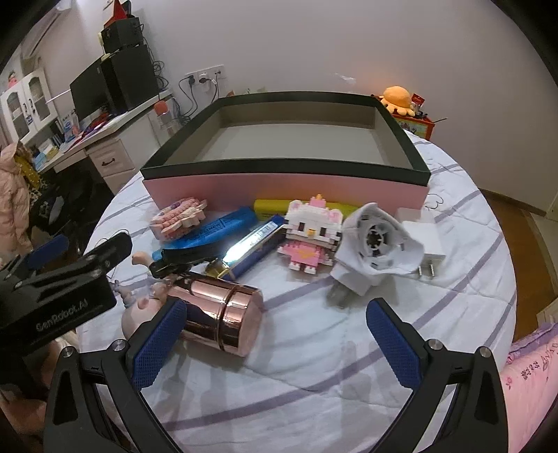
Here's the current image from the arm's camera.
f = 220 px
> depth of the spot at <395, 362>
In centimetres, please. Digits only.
7.0
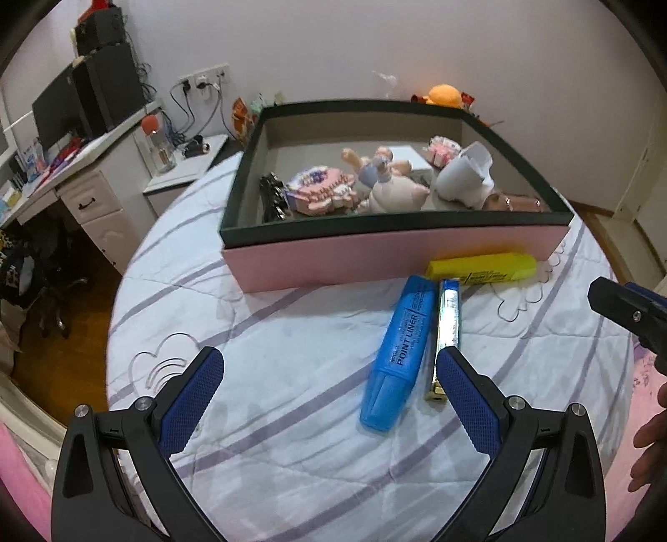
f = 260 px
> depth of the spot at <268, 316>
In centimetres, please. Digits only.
16.4
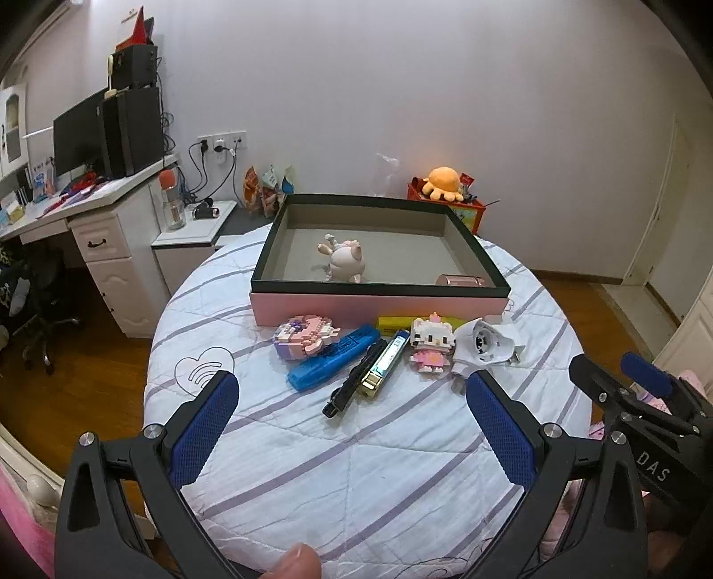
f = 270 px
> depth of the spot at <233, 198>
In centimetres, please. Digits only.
121.8
